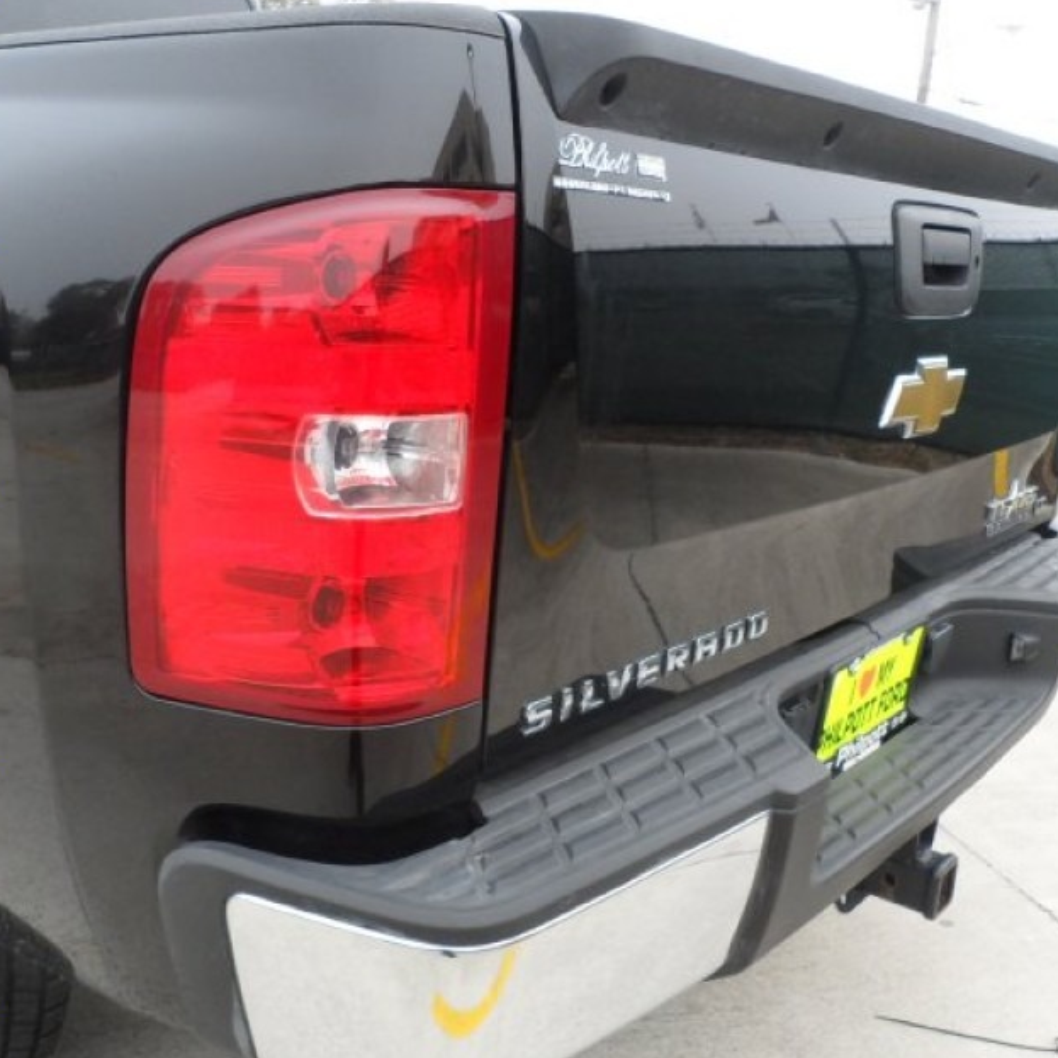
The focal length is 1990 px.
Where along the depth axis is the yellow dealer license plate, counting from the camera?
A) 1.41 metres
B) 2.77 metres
B) 2.77 metres
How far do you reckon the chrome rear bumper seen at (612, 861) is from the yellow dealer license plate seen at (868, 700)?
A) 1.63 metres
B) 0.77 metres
B) 0.77 metres
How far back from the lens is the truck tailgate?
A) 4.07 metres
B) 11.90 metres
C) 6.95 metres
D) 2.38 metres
D) 2.38 metres
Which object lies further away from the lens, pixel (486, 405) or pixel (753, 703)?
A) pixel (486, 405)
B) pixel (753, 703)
B) pixel (753, 703)
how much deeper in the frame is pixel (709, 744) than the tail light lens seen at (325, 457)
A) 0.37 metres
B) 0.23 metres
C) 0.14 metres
A) 0.37 metres
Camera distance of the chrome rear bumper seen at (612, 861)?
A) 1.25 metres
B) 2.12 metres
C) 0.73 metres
B) 2.12 metres
